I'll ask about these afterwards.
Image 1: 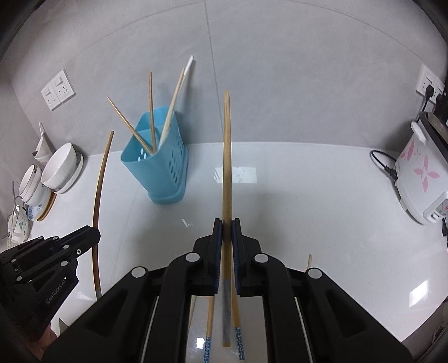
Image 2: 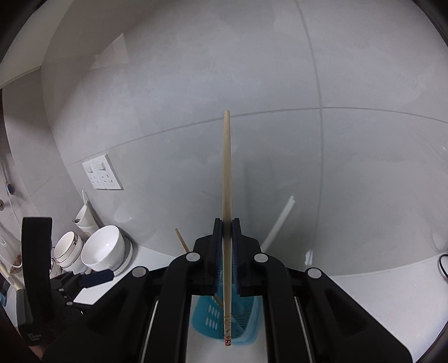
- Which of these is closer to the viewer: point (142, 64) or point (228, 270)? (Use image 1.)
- point (228, 270)
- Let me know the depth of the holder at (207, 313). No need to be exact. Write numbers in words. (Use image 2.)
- twenty-one centimetres
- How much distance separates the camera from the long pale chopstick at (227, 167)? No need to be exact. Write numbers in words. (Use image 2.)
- thirteen centimetres
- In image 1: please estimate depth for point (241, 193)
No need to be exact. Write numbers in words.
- thirty-four centimetres
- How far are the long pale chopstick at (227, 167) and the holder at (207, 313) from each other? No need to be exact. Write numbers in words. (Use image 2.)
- twenty-four centimetres
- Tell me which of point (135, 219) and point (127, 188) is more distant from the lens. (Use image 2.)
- point (135, 219)
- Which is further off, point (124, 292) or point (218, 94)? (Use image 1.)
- point (218, 94)
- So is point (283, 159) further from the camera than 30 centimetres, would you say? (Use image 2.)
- no
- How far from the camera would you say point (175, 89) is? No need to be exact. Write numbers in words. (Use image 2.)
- eighteen centimetres
